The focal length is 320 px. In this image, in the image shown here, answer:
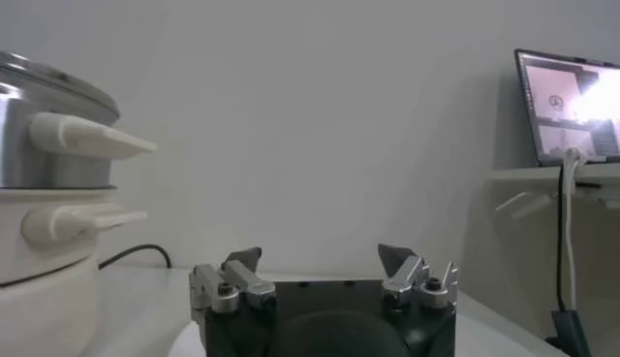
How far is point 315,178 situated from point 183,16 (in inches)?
15.45

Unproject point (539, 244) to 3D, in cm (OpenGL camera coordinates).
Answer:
(50.2, -13.9, -70.8)

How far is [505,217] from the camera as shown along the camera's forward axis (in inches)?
27.49

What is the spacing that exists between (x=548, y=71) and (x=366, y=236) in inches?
20.39

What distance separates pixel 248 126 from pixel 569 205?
53.3 cm

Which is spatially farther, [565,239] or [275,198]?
[275,198]

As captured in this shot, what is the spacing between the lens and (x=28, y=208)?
0.210m

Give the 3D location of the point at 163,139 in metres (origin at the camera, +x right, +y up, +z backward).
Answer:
(-0.281, 0.080, -0.597)

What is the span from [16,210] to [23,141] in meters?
0.044

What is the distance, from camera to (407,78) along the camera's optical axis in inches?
26.46

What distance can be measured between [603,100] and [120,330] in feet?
3.077

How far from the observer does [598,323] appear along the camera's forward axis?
0.692 meters

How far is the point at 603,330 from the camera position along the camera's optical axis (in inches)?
27.29

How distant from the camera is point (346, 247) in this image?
2.120 ft

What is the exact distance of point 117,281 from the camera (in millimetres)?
493

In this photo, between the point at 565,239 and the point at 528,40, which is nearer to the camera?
the point at 565,239

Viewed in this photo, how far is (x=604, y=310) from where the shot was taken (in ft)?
2.282

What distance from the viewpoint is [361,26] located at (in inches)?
25.86

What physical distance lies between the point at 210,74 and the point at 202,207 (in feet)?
0.826

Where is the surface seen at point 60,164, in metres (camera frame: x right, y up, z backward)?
(-0.184, 0.013, -0.231)

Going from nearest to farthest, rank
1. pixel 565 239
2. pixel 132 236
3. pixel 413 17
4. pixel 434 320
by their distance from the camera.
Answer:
pixel 434 320 → pixel 565 239 → pixel 132 236 → pixel 413 17

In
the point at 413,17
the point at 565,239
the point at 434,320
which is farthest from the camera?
the point at 413,17

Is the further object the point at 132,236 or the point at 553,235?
the point at 553,235
